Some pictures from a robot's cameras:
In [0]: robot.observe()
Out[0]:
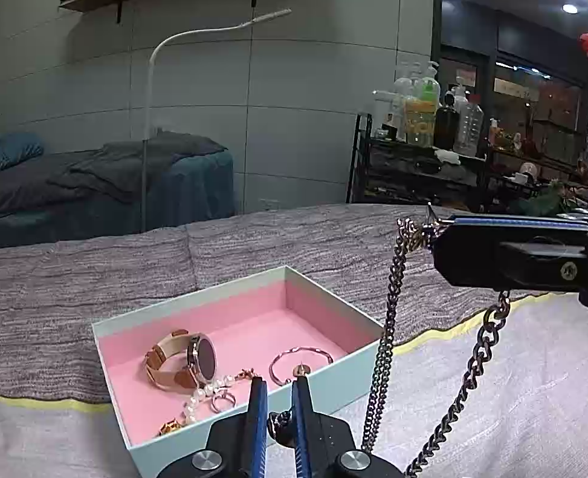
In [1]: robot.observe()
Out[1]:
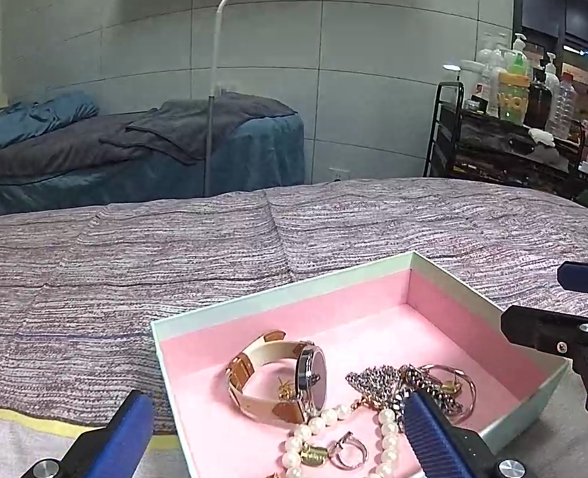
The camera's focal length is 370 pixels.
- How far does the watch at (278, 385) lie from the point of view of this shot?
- 0.22 m
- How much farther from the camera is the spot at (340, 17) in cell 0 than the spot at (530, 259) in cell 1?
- 0.98 m
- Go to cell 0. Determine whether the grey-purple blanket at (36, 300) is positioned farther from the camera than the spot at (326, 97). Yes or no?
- no
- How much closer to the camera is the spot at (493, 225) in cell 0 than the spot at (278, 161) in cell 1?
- 0.99 m
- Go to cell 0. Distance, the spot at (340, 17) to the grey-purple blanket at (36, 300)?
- 1.45 m
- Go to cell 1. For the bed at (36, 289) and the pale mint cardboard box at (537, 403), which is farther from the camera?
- the bed
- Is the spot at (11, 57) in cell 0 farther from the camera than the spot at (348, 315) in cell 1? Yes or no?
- yes
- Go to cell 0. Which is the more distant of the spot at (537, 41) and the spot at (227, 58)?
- the spot at (537, 41)
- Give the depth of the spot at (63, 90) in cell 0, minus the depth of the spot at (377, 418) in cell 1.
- 1.41 m
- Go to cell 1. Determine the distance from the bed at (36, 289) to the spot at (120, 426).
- 0.30 m
